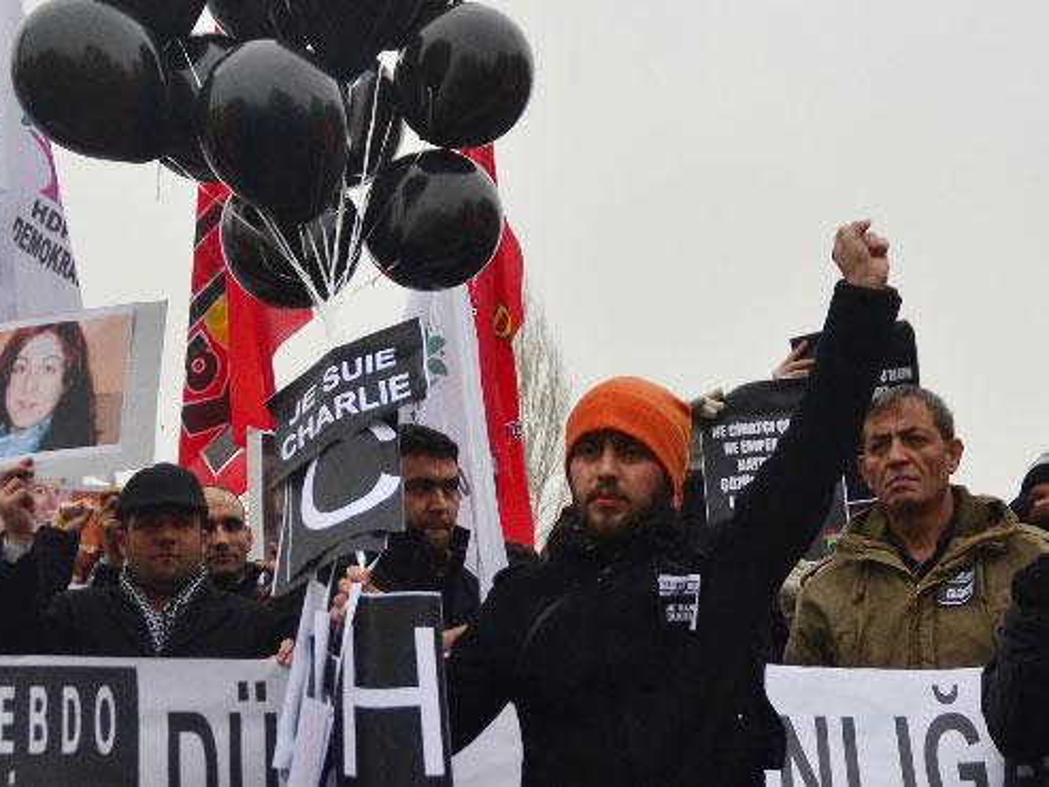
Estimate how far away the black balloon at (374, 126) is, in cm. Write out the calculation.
Opposite edges: (376, 68), (374, 177)
Physical size ≈ 33.0 cm
Size in the image = √((376 - 374)² + (177 - 68)²) = 109 px
Focal length ≈ 1850 px
Distance = focal length × physical size / size in the image = 1850 × 33.0 / 109 = 560.1 cm
